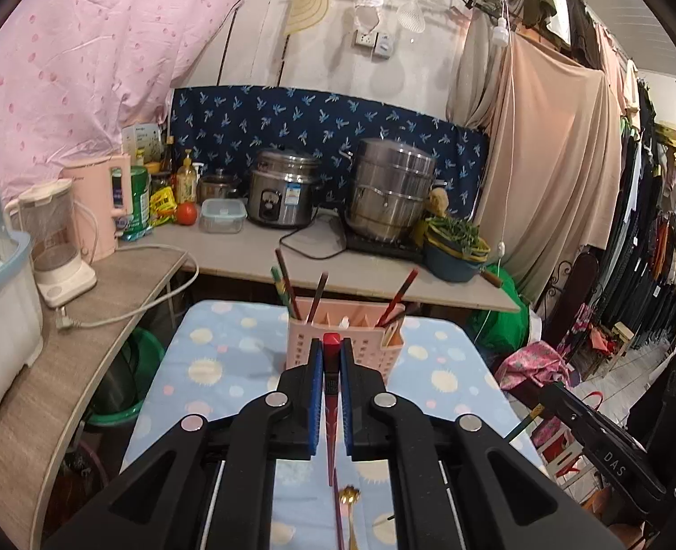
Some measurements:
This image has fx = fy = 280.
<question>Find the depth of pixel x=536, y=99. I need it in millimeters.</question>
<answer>Its depth is about 821 mm.</answer>
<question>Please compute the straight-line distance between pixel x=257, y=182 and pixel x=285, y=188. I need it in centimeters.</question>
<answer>roughly 10.3 cm</answer>
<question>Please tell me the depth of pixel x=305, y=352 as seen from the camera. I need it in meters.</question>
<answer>I'd estimate 0.399 m.</answer>
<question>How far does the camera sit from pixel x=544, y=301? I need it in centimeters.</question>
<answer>About 118.8 cm from the camera.</answer>
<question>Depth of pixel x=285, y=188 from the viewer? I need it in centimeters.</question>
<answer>I'd estimate 85.6 cm.</answer>
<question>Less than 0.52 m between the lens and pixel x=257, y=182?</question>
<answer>nope</answer>
